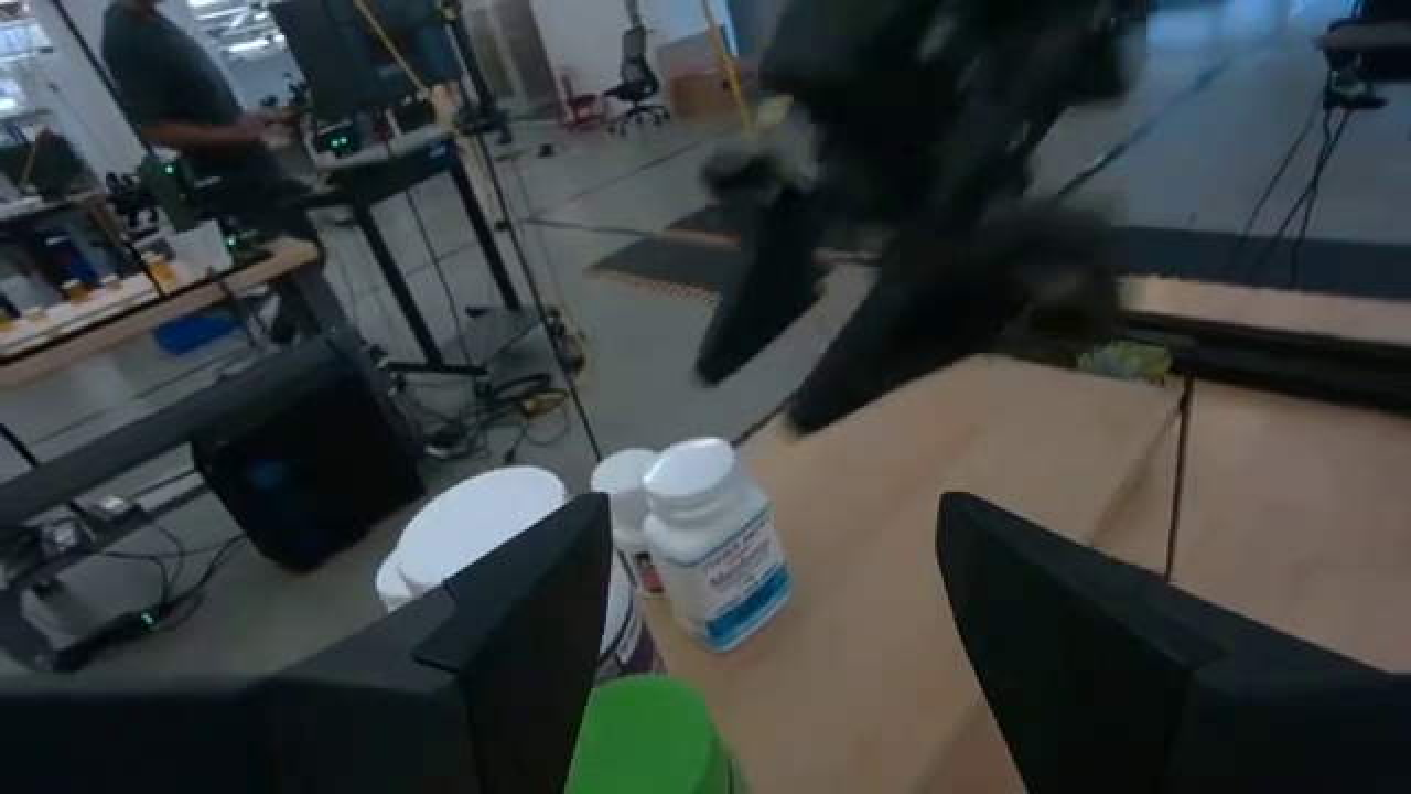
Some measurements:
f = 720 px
[request] I'm curious how wide the white bottle near (713, 539) is. (in cm) Leave out the unit.
[reply] 5.1
[request] What is the depth value of the white bottle near (713, 539) in cm? Leave out the unit.
[reply] 28.6
[request] What's the physical length of the white bottle near (713, 539) in cm? Leave out the unit.
[reply] 8.9
